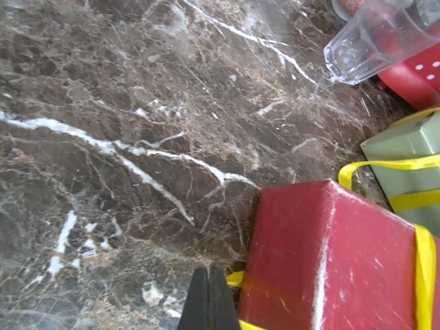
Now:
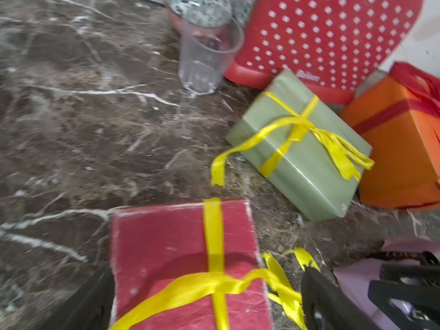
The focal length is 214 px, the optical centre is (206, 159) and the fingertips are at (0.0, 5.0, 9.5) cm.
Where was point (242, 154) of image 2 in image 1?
[375, 171]
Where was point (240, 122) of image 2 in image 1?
[410, 135]
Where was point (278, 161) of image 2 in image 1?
out of view
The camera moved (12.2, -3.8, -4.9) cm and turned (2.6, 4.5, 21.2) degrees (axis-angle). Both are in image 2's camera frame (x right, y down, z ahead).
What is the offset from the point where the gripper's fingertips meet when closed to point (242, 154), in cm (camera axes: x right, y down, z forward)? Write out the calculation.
Same point in image 1: (375, 171)
Lens distortion: small
Corrected for the turn = (375, 171) rotated by (-2.6, -4.5, -21.2) degrees = (344, 124)
Disparity in x = 344 - 242 = 102 px
Pixels from centre = 344 - 206 = 138 px
Depth = (focal length · move right - pixels from centre · move ahead) / disparity = (214 · 12.2 - 138 · (-4.9)) / 102 = (2610.8 - (-676.2)) / 102 = 3287 / 102 = 32.2 cm
Right of the camera = (x - centre x) · depth / focal length = (242 - 206) · 32.2 / 214 = 5.4 cm
Down from the camera = (y - centre y) · depth / focal length = (154 - 159) · 32.2 / 214 = -0.8 cm
From the fingertips = (right, down, depth) - fingertips = (5.4, -0.8, 32.2) - (0.0, 5.0, 9.5) = (5.4, -5.8, 22.7) cm
Between the fingers? no
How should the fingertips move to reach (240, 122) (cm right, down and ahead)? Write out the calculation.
Same point in image 1: (410, 135)
Lens distortion: small
Corrected for the turn = (410, 135) rotated by (-2.6, -4.5, -21.2) degrees = (360, 82)
Disparity in x = 360 - 240 = 120 px
Pixels from centre = 360 - 206 = 154 px
Depth = (focal length · move right - pixels from centre · move ahead) / disparity = (214 · 12.2 - 154 · (-4.9)) / 120 = (2610.8 - (-754.6)) / 120 = 3365.4 / 120 = 28.0 cm
Right of the camera ≈ 4.5 cm
Down from the camera ≈ -4.5 cm
From the fingertips = (right, down, depth) - fingertips = (4.5, -4.5, 28.0) - (0.0, 5.0, 9.5) = (4.5, -9.5, 18.5) cm
Between the fingers? no
